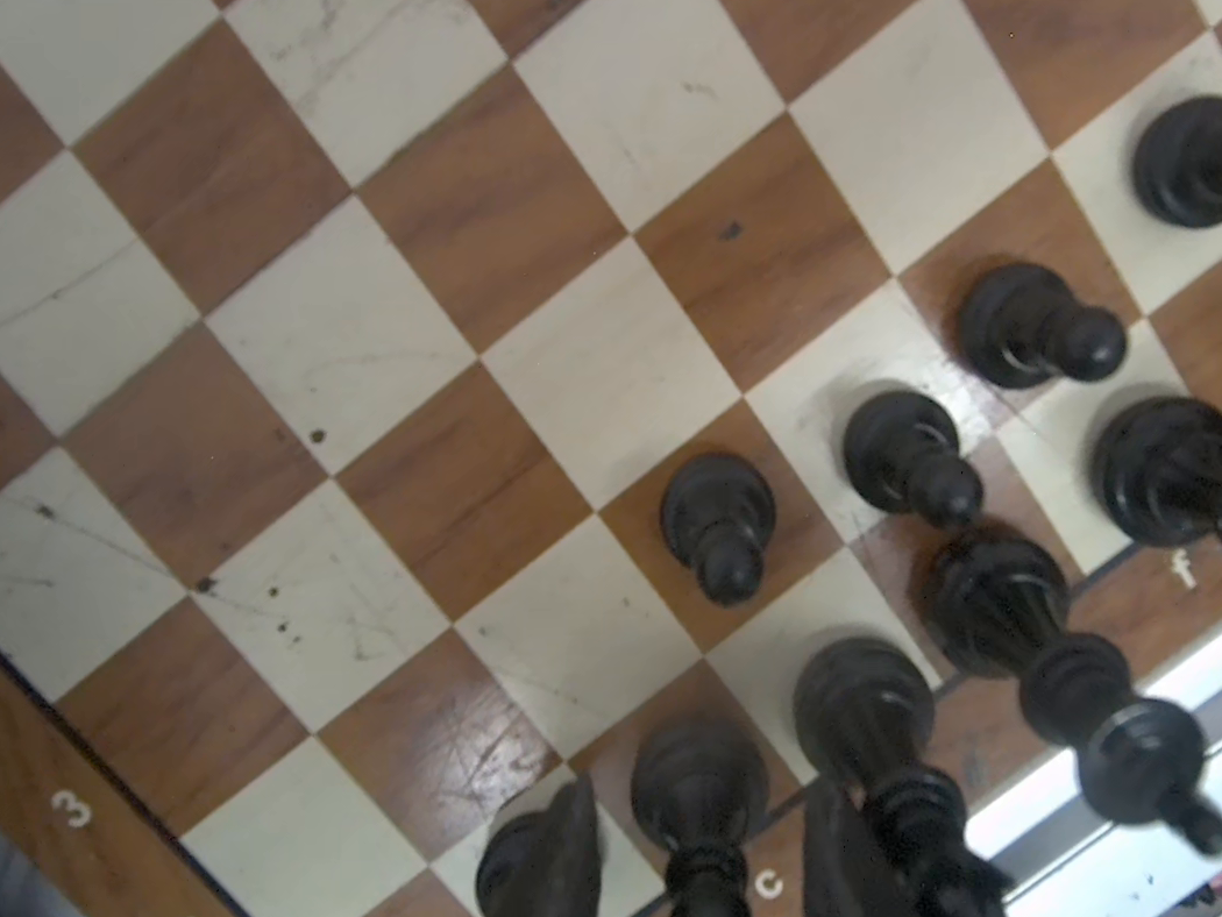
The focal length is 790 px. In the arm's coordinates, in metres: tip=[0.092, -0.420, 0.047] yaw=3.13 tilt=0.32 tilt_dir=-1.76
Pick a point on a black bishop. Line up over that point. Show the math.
Black bishop: at (700, 793)
Going straight down, the gripper lands at: (694, 811)
Offset right in the image ≈ 0.001 m
Offset up in the image ≈ 0.000 m
Image right, in the arm's axes = (cos(yaw), sin(yaw)) = (cos(3.13), sin(3.13)) = (-1.000, 0.012)
Image up, in the arm's axes = (-sin(yaw), cos(yaw)) = (-0.012, -1.000)
Move = offset right * image right + offset up * image up = 0.001 * (-1.000, 0.012) + 0.000 * (-0.012, -1.000) = (-0.001, 0.000) m
New position = tip + move = (0.092, -0.420) + (-0.001, 0.000) = (0.091, -0.420) m
Distance to move = sqrt((-0.001)^2 + 0.000^2) = 0.001 m
Already lined up (within 0.02 m)? 0.001 < 0.02, so yes
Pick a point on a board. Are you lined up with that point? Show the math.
Board: at (445, 190)
Going straight down, the gripper lands at: (694, 811)
Offset right in the image ≈ -0.031 m
Offset up in the image ≈ 0.073 m
Image right, in the arm's axes = (cos(yaw), sin(yaw)) = (cos(3.13), sin(3.13)) = (-1.000, 0.012)
Image up, in the arm's axes = (-sin(yaw), cos(yaw)) = (-0.012, -1.000)
Move = offset right * image right + offset up * image up = -0.031 * (-1.000, 0.012) + 0.073 * (-0.012, -1.000) = (0.030, -0.073) m
New position = tip + move = (0.092, -0.420) + (0.030, -0.073) = (0.122, -0.493) m
Distance to move = sqrt(0.030^2 + (-0.073)^2) = 0.079 m
Lined up (within 0.02 m)? 0.079 >= 0.02, so no
